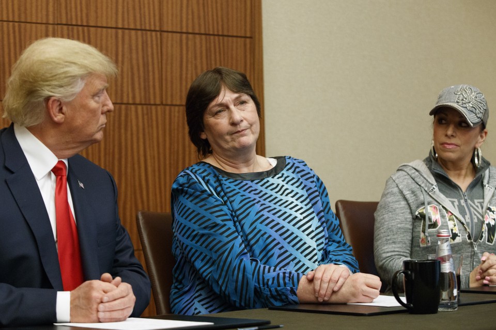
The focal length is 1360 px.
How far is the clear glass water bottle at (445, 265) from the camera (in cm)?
311.6
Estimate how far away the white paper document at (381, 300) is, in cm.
325.6
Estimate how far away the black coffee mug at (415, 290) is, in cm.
305.8
